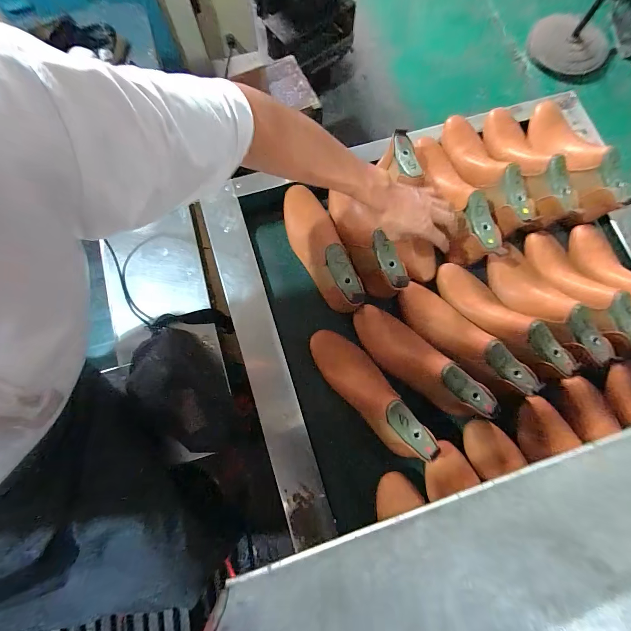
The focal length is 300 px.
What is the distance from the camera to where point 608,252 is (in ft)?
2.095

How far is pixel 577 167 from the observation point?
0.657 meters

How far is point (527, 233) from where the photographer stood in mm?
695

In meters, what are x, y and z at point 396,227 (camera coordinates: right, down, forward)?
(0.133, -0.145, 0.494)

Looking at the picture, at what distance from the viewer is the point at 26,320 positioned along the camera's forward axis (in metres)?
0.239

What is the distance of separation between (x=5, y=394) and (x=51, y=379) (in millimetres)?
41

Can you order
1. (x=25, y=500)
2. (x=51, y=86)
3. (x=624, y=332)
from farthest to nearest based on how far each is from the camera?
(x=624, y=332)
(x=25, y=500)
(x=51, y=86)

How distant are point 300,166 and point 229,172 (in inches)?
4.17

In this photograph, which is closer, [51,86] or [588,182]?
[51,86]

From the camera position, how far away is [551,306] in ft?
1.935

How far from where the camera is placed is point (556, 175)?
2.025 feet

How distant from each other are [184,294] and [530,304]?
2.400 ft

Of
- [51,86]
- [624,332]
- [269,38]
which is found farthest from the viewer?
[269,38]

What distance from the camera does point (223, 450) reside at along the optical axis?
583 mm

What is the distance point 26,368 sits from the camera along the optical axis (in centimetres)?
25.1

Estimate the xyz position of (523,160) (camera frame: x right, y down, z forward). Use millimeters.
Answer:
(446, -332, 644)

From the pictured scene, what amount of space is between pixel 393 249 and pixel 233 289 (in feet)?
1.117

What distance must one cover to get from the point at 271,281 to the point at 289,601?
1.804ft

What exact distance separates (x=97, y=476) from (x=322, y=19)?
1.844 metres

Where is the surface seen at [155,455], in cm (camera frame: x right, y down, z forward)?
(-29.6, 25.9, 55.5)

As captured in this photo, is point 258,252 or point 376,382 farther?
point 258,252

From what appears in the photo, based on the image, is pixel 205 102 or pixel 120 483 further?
pixel 120 483

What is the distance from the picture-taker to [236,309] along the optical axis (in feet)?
2.611
